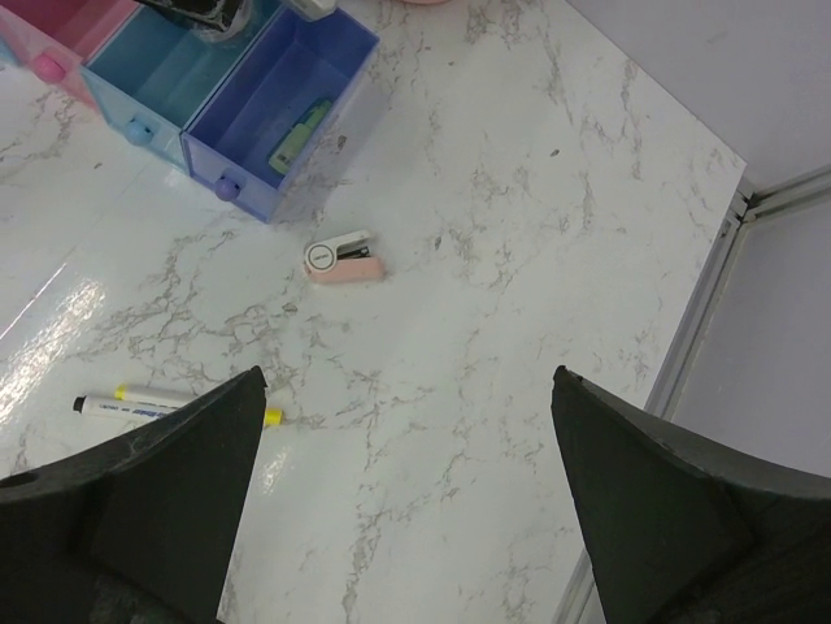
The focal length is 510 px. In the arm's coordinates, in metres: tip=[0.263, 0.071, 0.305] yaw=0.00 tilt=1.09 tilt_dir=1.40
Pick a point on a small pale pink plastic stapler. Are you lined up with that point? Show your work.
Small pale pink plastic stapler: at (342, 259)
Spot straight below the gripper: (302, 403)
Gap right in the picture ≈ 0.026 m
Gap up in the picture ≈ 0.119 m
Picture right, in the arm's axes = (cos(yaw), sin(yaw)) = (cos(0.00), sin(0.00)) = (1.000, 0.000)
Picture up, in the arm's axes = (-sin(yaw), cos(yaw)) = (0.000, 1.000)
Move = gap right × picture right + gap up × picture up = 0.026 × (1.000, 0.000) + 0.119 × (0.000, 1.000) = (0.026, 0.119) m
New position = tip + move = (0.263, 0.071) + (0.026, 0.119) = (0.289, 0.190) m
Distance to move = √(0.026² + 0.119²) = 0.122 m
Lined up (within 0.02 m)? 0.122 ≥ 0.02, so no
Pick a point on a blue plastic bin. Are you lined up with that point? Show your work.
Blue plastic bin: at (301, 61)
Spot straight below the gripper: (302, 403)
Gap right in the picture ≈ -0.012 m
Gap up in the picture ≈ 0.308 m
Picture right, in the arm's axes = (cos(yaw), sin(yaw)) = (cos(0.00), sin(0.00)) = (1.000, 0.000)
Picture up, in the arm's axes = (-sin(yaw), cos(yaw)) = (0.000, 1.000)
Move = gap right × picture right + gap up × picture up = -0.012 × (1.000, 0.000) + 0.308 × (0.000, 1.000) = (-0.012, 0.308) m
New position = tip + move = (0.263, 0.071) + (-0.012, 0.308) = (0.251, 0.379) m
Distance to move = √((-0.012)² + 0.308²) = 0.308 m
Lined up (within 0.02 m)? 0.308 ≥ 0.02, so no
